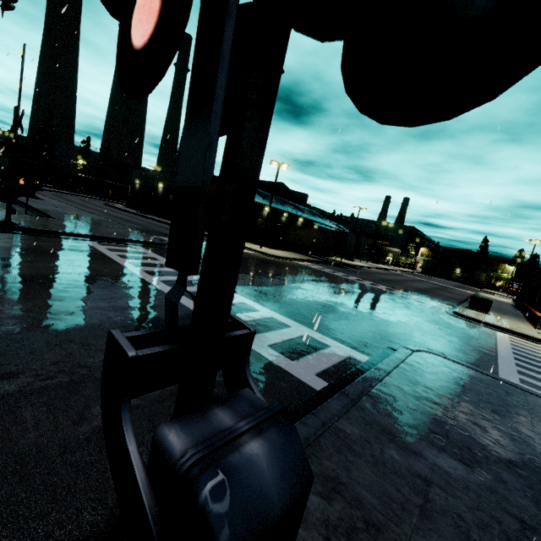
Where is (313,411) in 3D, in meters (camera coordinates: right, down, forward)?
(0.65, 2.15, 4.13)

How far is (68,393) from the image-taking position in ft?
12.3

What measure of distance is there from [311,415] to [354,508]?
51.5 inches

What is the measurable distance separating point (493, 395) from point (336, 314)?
569cm

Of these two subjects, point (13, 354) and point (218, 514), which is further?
point (13, 354)

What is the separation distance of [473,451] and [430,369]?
3.02 metres

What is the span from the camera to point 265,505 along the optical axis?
100 cm

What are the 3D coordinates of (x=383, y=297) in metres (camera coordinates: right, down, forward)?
(7.83, 1.85, 18.77)

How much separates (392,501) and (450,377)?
16.1 feet

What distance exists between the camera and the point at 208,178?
138 centimetres

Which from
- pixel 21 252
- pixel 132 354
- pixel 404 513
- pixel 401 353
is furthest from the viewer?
pixel 21 252

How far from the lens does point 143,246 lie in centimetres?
1661

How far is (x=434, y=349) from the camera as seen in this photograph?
378 inches

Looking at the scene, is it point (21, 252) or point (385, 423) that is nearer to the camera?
point (385, 423)

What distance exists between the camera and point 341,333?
899 centimetres

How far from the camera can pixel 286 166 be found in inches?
1189

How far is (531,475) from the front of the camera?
3.87m

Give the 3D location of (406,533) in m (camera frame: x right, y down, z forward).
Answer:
(1.32, 2.56, 2.63)

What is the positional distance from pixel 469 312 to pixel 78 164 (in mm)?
95834

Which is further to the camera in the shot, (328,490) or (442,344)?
(442,344)

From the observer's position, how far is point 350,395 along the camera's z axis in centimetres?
482

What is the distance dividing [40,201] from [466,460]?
35619 millimetres

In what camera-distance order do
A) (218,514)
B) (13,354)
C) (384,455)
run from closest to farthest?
(218,514)
(384,455)
(13,354)
